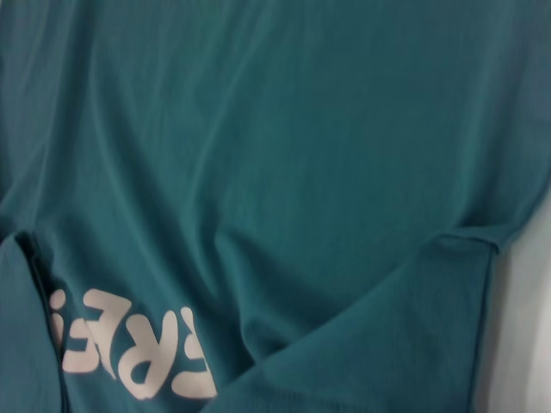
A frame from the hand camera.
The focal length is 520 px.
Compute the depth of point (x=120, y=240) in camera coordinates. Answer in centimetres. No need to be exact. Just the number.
34
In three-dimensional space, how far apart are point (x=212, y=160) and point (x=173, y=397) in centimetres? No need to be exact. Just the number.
13
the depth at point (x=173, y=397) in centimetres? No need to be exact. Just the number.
27
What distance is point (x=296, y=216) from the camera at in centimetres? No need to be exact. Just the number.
25
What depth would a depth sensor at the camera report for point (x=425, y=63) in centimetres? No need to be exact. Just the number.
23
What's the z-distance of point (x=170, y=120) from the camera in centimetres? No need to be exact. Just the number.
33
